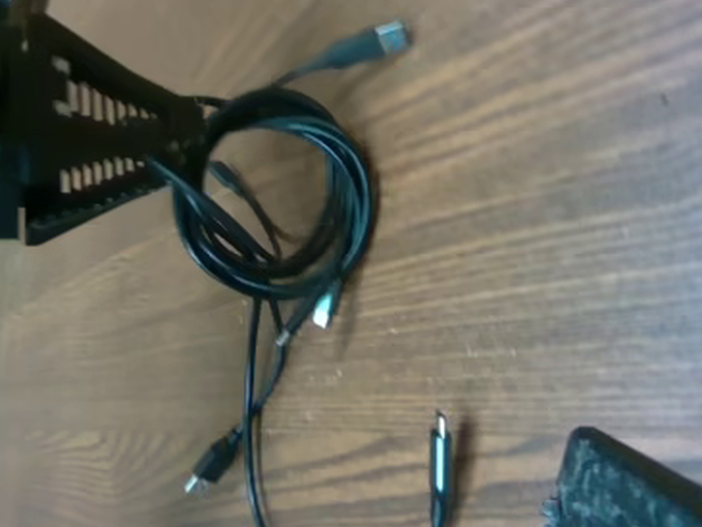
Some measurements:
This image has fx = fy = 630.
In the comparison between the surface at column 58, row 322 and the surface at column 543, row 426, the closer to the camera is the surface at column 543, row 426.
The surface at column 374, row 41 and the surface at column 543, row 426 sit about 19.7 cm from each other.
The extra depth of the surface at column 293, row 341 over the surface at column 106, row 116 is 11.5 cm.
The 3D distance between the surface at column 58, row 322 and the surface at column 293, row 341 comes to 44.5 cm.
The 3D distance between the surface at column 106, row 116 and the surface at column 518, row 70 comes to 16.6 cm.
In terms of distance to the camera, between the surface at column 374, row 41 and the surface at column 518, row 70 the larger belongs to the surface at column 374, row 41.
